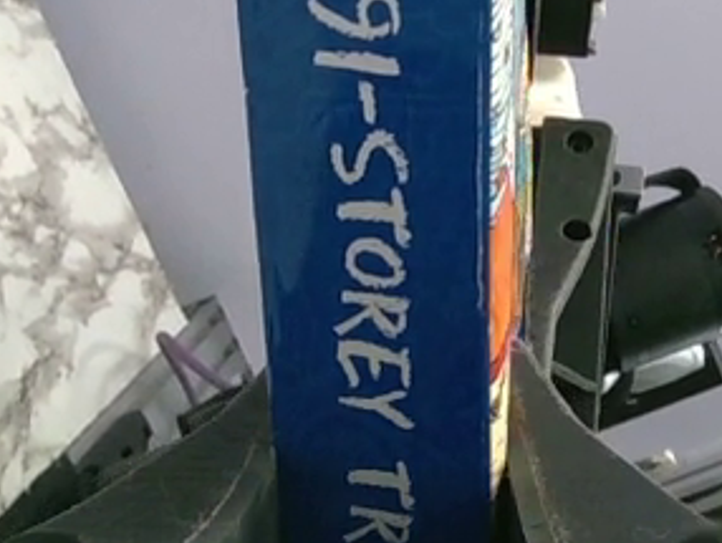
**So how far away from us is the point at (x=160, y=77) in this picture? Roughly is fine.**
81 centimeters

**Is it more than 20 centimeters from the camera to the point at (x=692, y=319)?**
Yes

**does the point at (x=44, y=291) sit further than 28 centimeters away from the lens**
Yes

**Is the point at (x=41, y=488) nearer to the point the photo was taken from than the point at (x=296, y=496)?**
No

**From this vantage point, how far off is the point at (x=195, y=483)? Roughly is fine.**
9 centimeters

**Estimate, in the real 3D scene, the distance from the point at (x=44, y=291) to the point at (x=488, y=286). Roughly is fine.**
57 centimeters

**Estimate the true distance between the point at (x=41, y=488) and the point at (x=296, y=496). Roughly is fine.**
48 centimeters

